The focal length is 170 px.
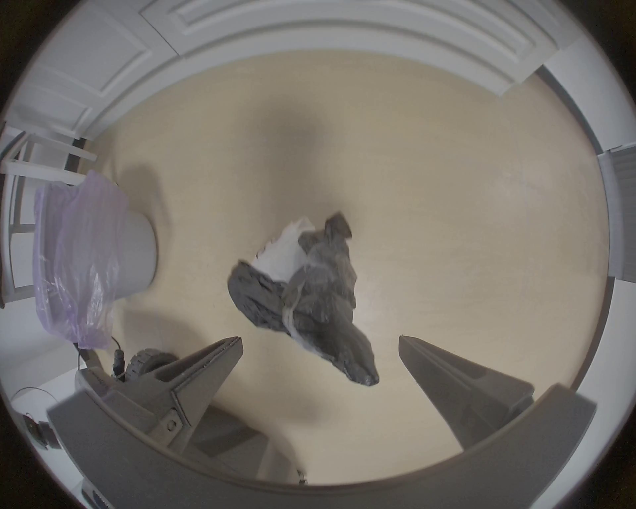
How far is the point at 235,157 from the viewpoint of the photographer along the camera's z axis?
24.6cm

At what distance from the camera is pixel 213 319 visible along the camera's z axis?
0.266 meters

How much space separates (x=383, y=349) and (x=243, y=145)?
410 mm

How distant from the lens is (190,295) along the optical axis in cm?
26.6

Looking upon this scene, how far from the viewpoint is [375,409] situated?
25.8 cm

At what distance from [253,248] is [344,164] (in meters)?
0.186

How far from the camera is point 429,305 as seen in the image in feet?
0.792

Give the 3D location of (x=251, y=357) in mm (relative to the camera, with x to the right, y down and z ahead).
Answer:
(-118, 181, 266)

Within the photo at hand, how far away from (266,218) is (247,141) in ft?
0.463

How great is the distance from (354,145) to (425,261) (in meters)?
0.209

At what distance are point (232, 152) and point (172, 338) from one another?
1.291 feet

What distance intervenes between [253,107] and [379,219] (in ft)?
0.975

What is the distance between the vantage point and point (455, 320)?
0.240m

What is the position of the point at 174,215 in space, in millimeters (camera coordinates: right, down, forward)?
(-269, -73, 259)

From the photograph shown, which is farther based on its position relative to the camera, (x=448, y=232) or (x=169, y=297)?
(x=169, y=297)

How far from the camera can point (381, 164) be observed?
23.4cm

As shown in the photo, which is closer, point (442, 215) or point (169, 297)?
point (442, 215)

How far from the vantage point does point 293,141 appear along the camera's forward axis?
0.786 feet

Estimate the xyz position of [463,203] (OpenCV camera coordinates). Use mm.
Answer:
(245, -86, 228)

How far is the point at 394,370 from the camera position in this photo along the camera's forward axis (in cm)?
25.1
